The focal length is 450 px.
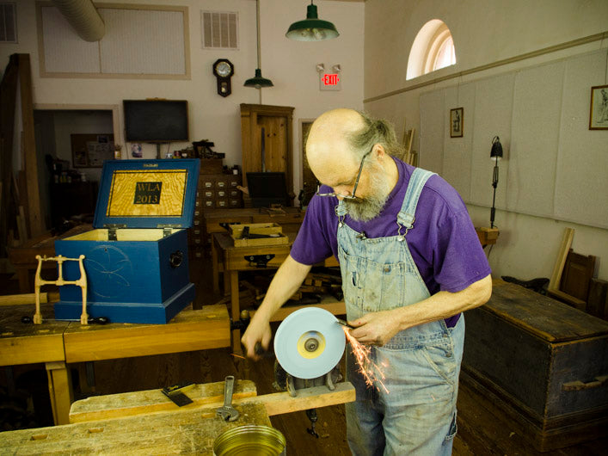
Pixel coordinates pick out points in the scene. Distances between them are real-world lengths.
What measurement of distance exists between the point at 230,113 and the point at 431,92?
3.86 m

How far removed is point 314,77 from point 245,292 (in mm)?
5416

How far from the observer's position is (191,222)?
218 cm

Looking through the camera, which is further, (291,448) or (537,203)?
(537,203)

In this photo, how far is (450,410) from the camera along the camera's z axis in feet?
4.84

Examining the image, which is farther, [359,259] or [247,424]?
[359,259]

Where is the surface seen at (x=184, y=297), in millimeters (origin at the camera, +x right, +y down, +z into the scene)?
(-563, 326, 2142)

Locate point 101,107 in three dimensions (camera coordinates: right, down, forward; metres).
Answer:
(-3.52, -2.08, 7.92)

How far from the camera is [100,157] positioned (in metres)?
10.2

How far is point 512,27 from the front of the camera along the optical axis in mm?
4528

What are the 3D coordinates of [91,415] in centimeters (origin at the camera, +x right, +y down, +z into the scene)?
(-62, 55, 135)

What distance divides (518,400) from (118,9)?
824 centimetres

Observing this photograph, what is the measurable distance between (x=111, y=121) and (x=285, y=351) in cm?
1010

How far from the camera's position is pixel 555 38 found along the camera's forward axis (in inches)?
157

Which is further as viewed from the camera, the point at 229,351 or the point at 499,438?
the point at 229,351

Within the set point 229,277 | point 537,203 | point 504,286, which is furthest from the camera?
point 229,277

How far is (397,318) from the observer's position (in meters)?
1.33

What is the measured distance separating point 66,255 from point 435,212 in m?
1.49

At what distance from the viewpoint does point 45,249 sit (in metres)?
4.01

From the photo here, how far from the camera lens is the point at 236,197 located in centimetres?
794

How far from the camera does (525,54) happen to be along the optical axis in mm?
4347

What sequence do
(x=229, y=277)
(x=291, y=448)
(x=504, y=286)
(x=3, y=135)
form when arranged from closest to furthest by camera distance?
(x=291, y=448) → (x=504, y=286) → (x=229, y=277) → (x=3, y=135)

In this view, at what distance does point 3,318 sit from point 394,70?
262 inches
